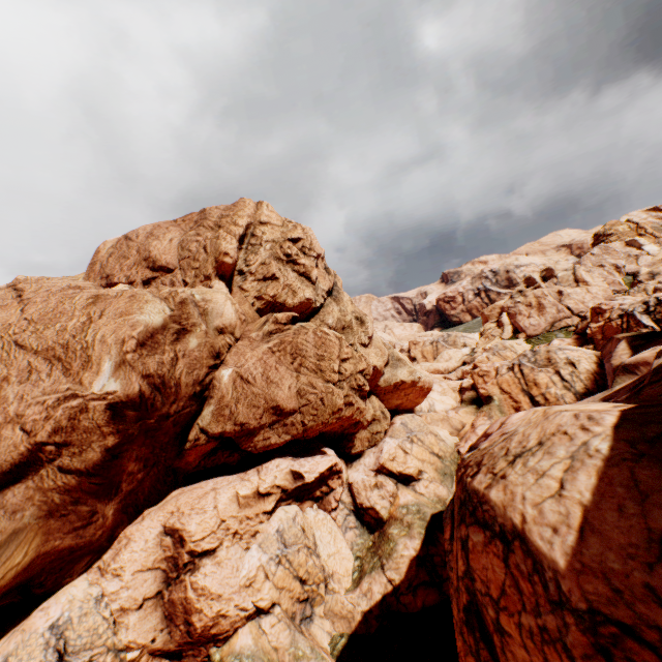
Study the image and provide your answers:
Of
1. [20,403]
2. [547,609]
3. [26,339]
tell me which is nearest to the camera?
[547,609]

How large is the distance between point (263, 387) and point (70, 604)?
1407cm

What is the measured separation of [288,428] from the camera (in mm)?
24422

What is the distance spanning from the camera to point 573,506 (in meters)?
7.54

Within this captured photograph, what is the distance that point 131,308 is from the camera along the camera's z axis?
1795cm

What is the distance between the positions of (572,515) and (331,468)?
20887 mm

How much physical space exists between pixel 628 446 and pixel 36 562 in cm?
2252

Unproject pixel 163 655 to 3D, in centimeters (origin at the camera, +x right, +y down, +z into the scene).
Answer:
(-901, 1748, 1784)

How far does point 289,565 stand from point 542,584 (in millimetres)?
18136

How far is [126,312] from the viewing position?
57.7 ft

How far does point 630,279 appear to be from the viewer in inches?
1834

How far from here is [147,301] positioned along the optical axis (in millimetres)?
18906

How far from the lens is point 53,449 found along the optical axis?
14594 mm

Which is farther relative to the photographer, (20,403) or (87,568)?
(87,568)

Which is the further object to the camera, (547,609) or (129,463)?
(129,463)

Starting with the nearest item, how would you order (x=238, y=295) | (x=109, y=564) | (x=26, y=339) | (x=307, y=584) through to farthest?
(x=26, y=339)
(x=109, y=564)
(x=307, y=584)
(x=238, y=295)

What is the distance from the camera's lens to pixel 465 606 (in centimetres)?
1011

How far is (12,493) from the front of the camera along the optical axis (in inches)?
554

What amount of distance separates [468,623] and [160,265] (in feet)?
97.3

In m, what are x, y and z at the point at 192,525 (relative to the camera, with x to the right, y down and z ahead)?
(-7.95, 11.23, 19.06)

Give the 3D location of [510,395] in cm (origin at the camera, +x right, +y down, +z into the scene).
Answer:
(1886, 679, 3478)

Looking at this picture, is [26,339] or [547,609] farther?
[26,339]

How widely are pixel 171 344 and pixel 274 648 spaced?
1832 centimetres
